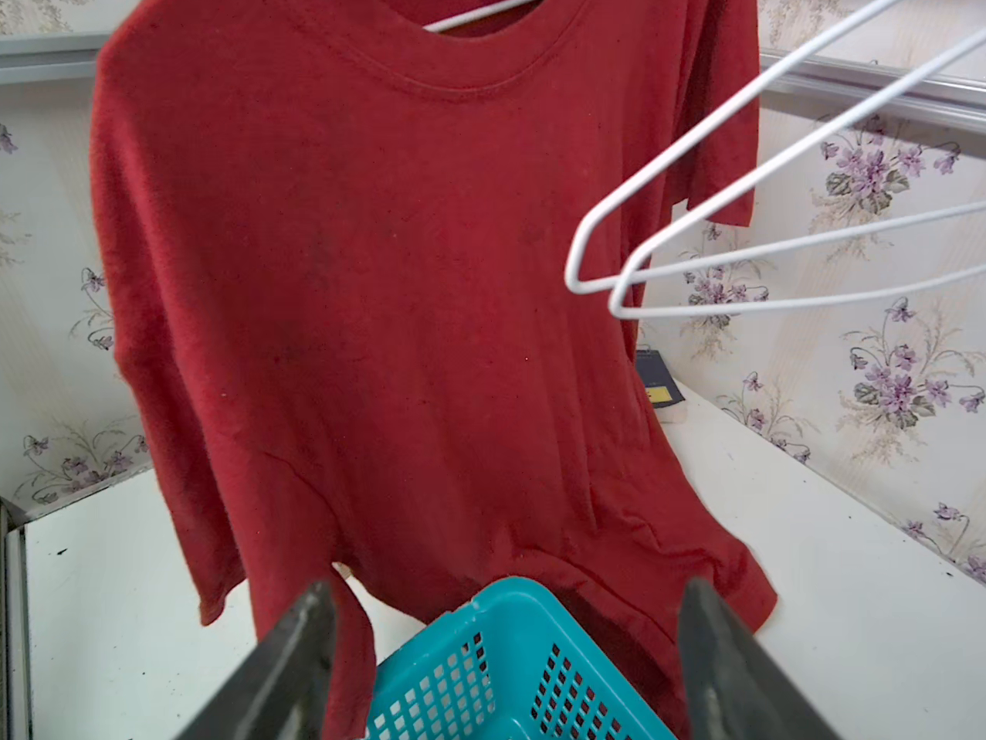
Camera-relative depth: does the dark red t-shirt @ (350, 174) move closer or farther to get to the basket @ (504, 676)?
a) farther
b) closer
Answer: a
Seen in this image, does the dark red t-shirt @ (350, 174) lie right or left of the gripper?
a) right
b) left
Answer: b
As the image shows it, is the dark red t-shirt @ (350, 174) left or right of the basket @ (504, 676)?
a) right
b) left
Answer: b
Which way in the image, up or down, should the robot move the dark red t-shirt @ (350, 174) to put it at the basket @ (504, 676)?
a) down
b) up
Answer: a
